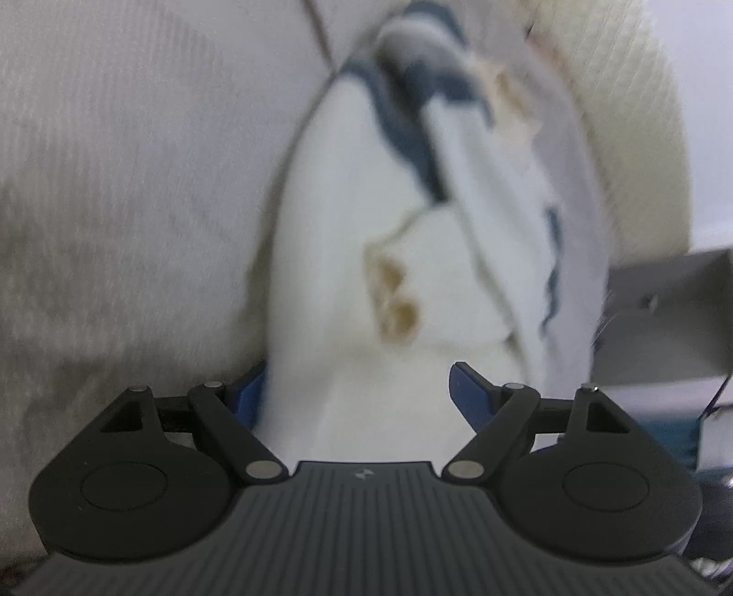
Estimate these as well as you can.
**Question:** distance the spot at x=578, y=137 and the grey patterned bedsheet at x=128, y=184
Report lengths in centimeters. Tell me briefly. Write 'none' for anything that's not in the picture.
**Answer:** Close to 83 centimetres.

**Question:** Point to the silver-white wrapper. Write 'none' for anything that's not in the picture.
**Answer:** none

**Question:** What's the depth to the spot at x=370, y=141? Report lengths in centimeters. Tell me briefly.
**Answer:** Estimated at 22 centimetres.

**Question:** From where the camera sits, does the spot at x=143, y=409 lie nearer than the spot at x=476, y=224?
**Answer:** yes

